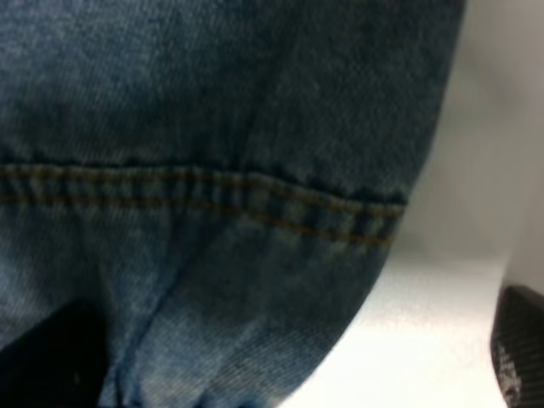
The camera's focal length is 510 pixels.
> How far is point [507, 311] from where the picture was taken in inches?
4.7 inches.
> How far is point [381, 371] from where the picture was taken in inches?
5.3 inches.
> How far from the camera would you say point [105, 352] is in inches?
4.6 inches.
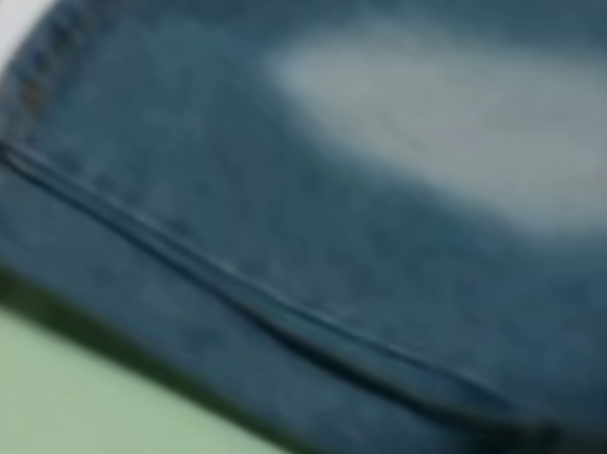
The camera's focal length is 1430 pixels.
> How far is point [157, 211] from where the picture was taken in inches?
17.9 inches.
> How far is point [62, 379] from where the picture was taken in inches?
18.4 inches.
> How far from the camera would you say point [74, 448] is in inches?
17.7 inches.
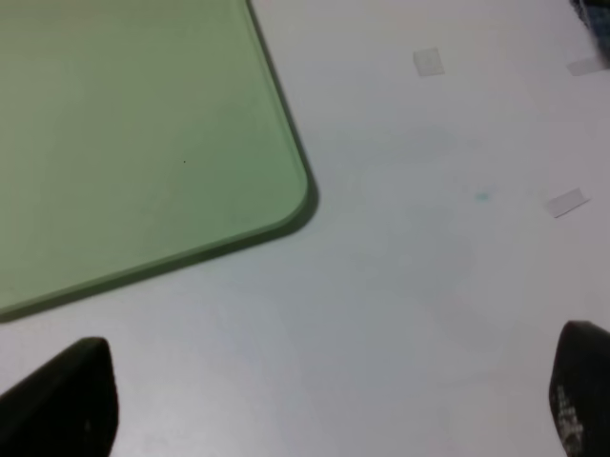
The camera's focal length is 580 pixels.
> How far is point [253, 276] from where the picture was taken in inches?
13.1 inches.
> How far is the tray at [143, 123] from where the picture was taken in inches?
14.9 inches.
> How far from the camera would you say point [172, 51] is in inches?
16.0 inches.
